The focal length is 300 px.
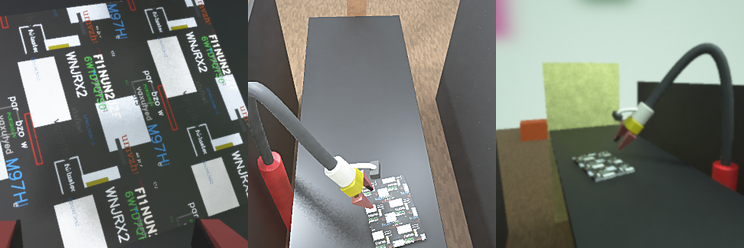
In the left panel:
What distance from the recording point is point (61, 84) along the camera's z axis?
7.88 inches

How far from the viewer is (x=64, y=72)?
0.667 feet

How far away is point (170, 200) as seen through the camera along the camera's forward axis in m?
0.20

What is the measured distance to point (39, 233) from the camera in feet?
0.56

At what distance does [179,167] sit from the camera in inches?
8.28

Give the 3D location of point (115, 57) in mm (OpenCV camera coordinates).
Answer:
(-7, -48, 218)

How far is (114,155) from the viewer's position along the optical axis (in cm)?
19.8

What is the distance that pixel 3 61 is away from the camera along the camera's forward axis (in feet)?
0.63

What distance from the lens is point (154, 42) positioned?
0.23 m

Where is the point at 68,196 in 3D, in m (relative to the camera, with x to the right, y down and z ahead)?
(-0.034, 0.044, 0.182)

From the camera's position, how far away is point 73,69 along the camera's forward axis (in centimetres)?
20.6
